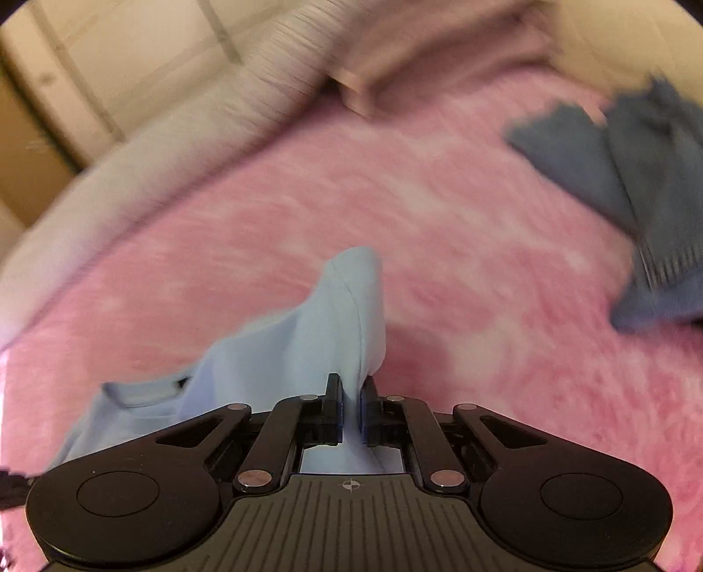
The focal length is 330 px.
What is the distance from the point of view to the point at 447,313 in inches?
8.45

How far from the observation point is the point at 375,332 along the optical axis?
13.3 cm

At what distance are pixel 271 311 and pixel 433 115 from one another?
31.9cm

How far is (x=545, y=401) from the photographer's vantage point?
0.161 m

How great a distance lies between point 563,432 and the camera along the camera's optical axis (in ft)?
0.482

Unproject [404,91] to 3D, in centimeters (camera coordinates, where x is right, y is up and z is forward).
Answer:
(8.4, 33.4, 42.6)

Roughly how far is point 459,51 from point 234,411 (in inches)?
23.79

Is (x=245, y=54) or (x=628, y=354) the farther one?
(x=245, y=54)

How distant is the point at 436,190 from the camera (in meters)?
0.286

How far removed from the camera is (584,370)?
160 millimetres

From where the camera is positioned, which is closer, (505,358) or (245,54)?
(505,358)

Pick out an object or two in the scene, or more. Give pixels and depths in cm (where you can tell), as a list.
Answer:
- light blue garment [307,334]
- pale pink pillow [439,48]: 40.5 cm

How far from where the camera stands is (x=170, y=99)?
1.386 metres

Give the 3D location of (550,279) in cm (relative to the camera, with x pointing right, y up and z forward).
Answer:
(14.1, 2.0, 20.0)

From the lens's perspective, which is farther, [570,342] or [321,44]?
[321,44]

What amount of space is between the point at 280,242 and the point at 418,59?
0.398 m

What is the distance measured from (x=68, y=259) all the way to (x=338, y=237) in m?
0.694

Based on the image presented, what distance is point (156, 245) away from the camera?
1.348ft
